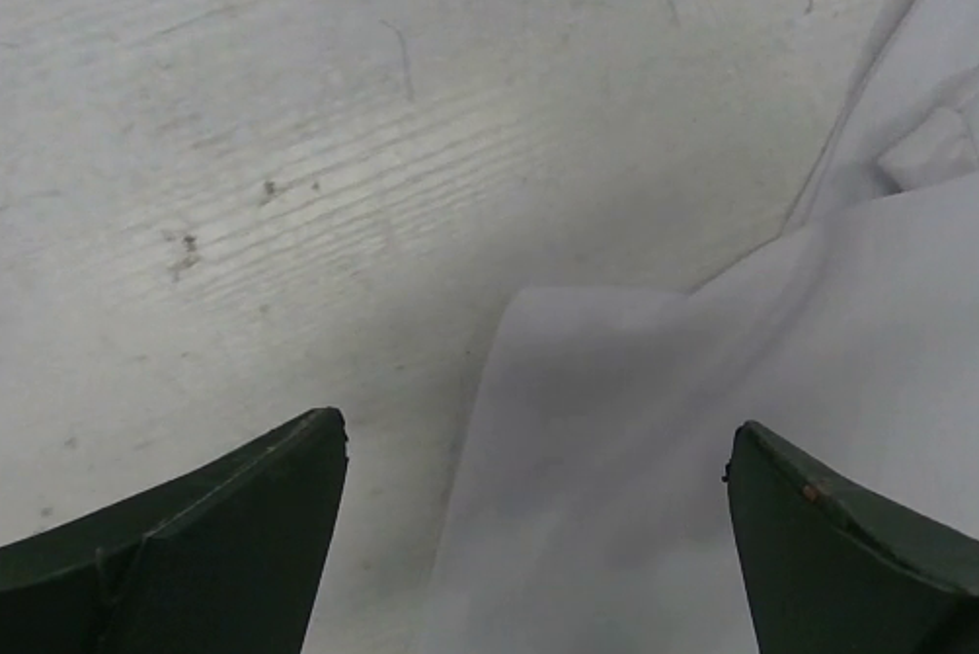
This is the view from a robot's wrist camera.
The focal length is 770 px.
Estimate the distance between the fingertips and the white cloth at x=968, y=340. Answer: From the fingertips, the distance to the white cloth comes to 135 millimetres.
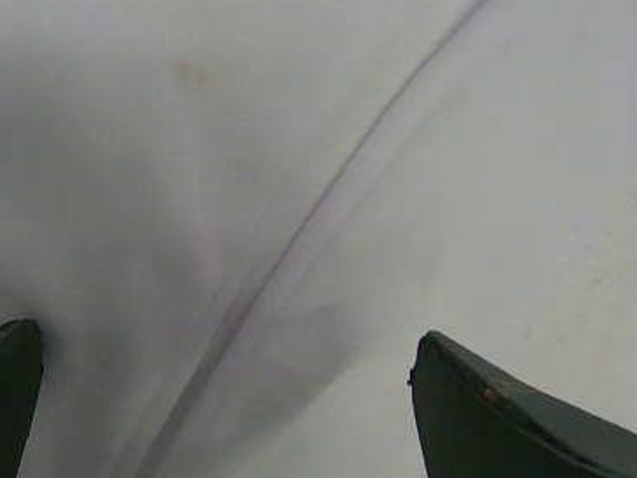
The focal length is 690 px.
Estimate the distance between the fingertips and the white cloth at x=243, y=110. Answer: From the fingertips, the distance to the white cloth at x=243, y=110 comes to 53 millimetres.
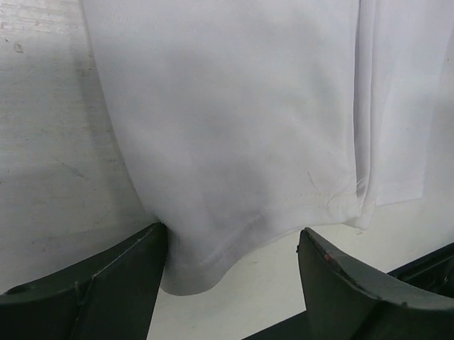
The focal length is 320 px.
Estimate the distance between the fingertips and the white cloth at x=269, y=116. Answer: From the fingertips, the distance to the white cloth at x=269, y=116 comes to 61 millimetres.
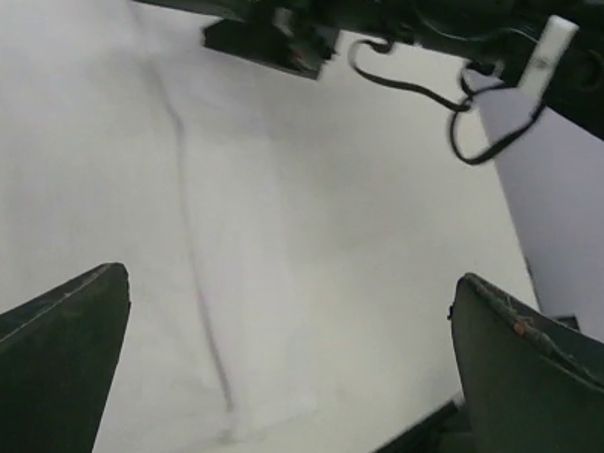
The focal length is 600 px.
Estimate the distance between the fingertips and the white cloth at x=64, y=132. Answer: From the fingertips, the distance to the white cloth at x=64, y=132 comes to 304 millimetres.
